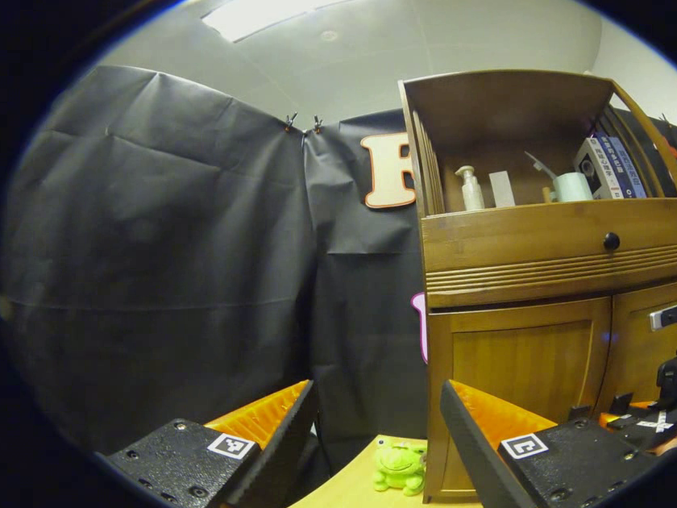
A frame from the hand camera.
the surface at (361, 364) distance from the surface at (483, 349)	495 mm.
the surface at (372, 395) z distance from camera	684 mm.
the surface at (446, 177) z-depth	691 mm.
